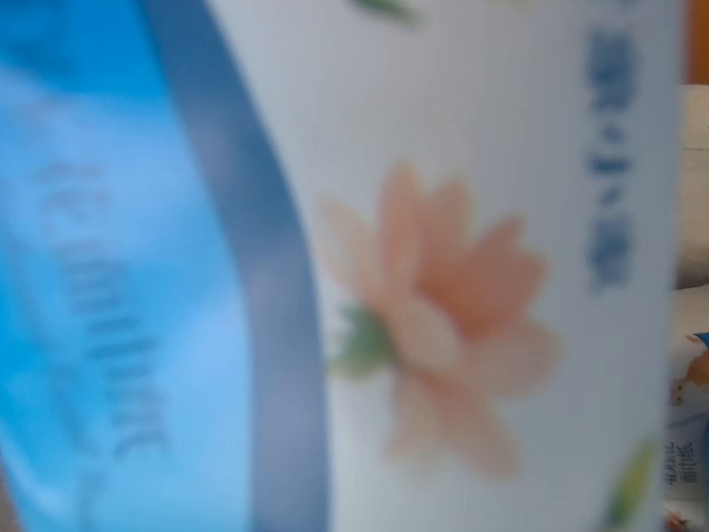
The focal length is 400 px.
The camera sees the point at x=682, y=17 at a depth of 309 millimetres.
Measured from the camera, the point at x=6, y=520 is 454 millimetres away.
distance from the point at x=682, y=17 to the point at x=3, y=508 is roughly 804 millimetres
From the camera, the point at x=3, y=508 is more distant than the point at x=691, y=5 by 162 millimetres.
In this image, the depth of the point at x=685, y=310 is roughly 227 millimetres.
The point at x=694, y=212 has a depth from the camera of 229 millimetres.
